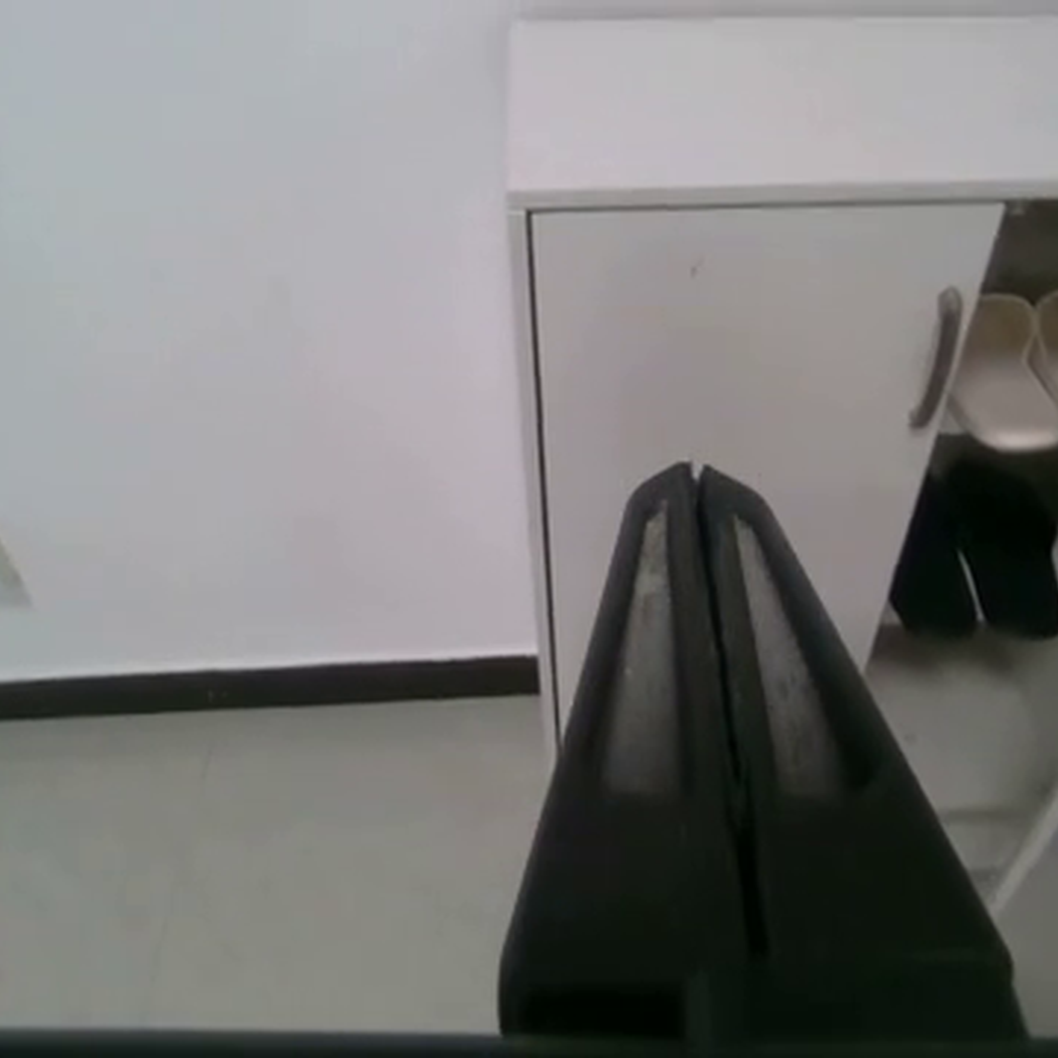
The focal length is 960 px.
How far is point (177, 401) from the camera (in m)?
0.982
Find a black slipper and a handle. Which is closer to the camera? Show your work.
Black slipper: at (1003, 518), depth ≈ 102.2 cm
Handle: at (950, 295), depth ≈ 59.4 cm
Depths: 59.4 < 102.2
Closer: handle
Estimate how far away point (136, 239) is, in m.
0.859
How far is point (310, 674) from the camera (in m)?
1.296
